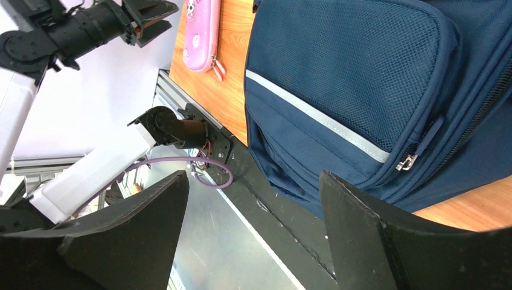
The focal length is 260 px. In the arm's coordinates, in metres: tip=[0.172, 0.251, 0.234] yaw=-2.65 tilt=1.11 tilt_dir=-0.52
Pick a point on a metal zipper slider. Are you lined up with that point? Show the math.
Metal zipper slider: at (406, 164)
Where the gripper would land if lowered straight down: (343, 162)
Error right in the picture ~ 0.050 m
Error up in the picture ~ 0.002 m
Picture right, in the arm's axes = (cos(yaw), sin(yaw)) = (cos(-2.65), sin(-2.65)) = (-0.882, -0.472)
Picture up, in the arm's axes = (-sin(yaw), cos(yaw)) = (0.472, -0.882)
Move = error right * picture right + error up * picture up = 0.050 * (-0.882, -0.472) + 0.002 * (0.472, -0.882) = (-0.043, -0.025) m
Goal = tip + move = (0.172, 0.251) + (-0.043, -0.025) = (0.129, 0.226) m
Length of the move = sqrt((-0.043)**2 + (-0.025)**2) = 0.050 m
Lined up (within 0.02 m)? 0.050 >= 0.02, so no
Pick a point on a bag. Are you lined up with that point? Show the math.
Bag: at (200, 39)
Where the gripper would land if lowered straight down: (343, 162)
Error right in the picture ~ -0.345 m
Error up in the picture ~ 0.224 m
Picture right, in the arm's axes = (cos(yaw), sin(yaw)) = (cos(-2.65), sin(-2.65)) = (-0.882, -0.472)
Picture up, in the arm's axes = (-sin(yaw), cos(yaw)) = (0.472, -0.882)
Move = error right * picture right + error up * picture up = -0.345 * (-0.882, -0.472) + 0.224 * (0.472, -0.882) = (0.410, -0.035) m
Goal = tip + move = (0.172, 0.251) + (0.410, -0.035) = (0.582, 0.216) m
Length of the move = sqrt(0.410**2 + (-0.035)**2) = 0.411 m
Lined up (within 0.02 m)? 0.411 >= 0.02, so no
